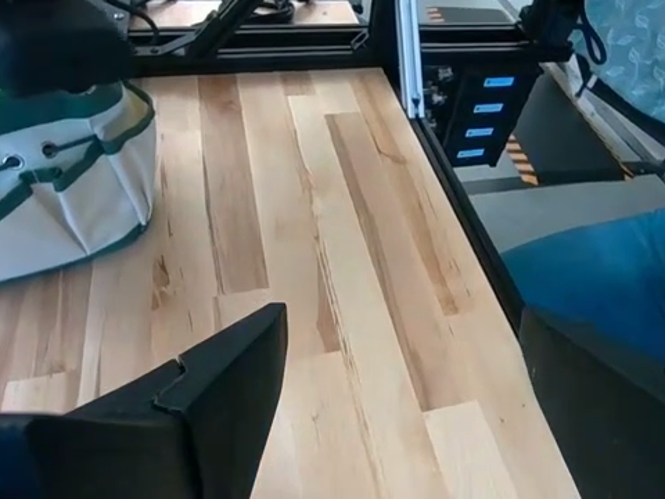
Out of point (x=455, y=258) and point (x=284, y=139), which is closer in? Point (x=455, y=258)
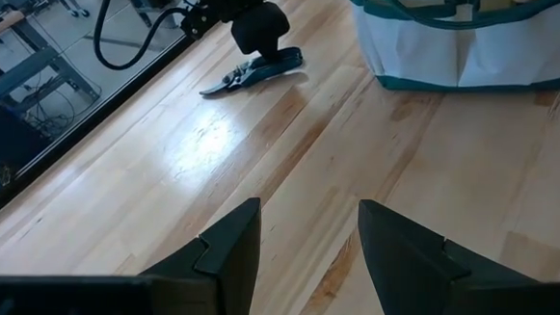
Out of point (x=77, y=111) and point (x=355, y=124), which is closer in? Point (x=355, y=124)
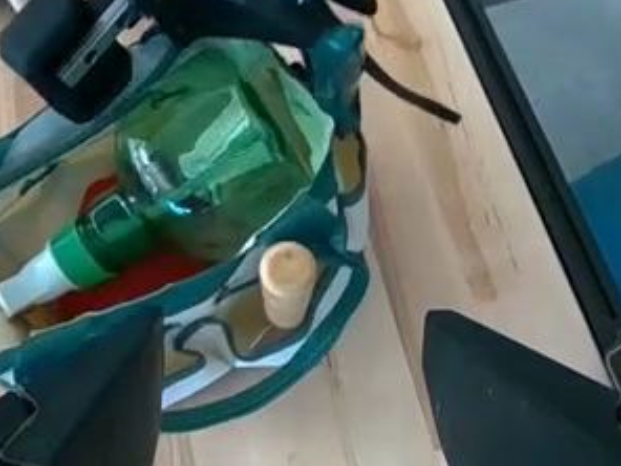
Out of point (x=491, y=204) and point (x=353, y=51), which is closer in? Point (x=353, y=51)
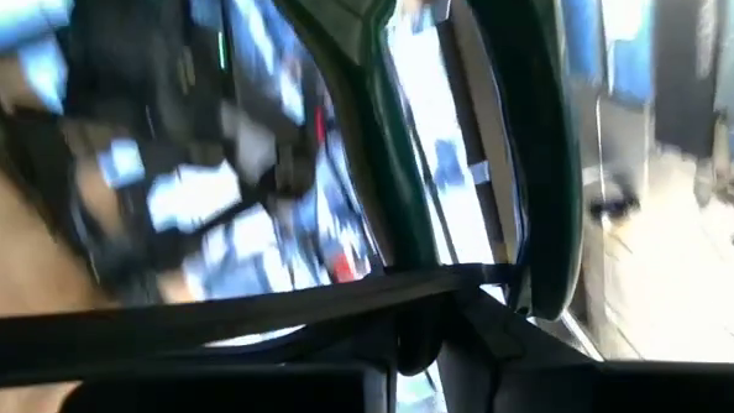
Out of point (x=625, y=219) and point (x=467, y=332), which is closer in? Point (x=467, y=332)
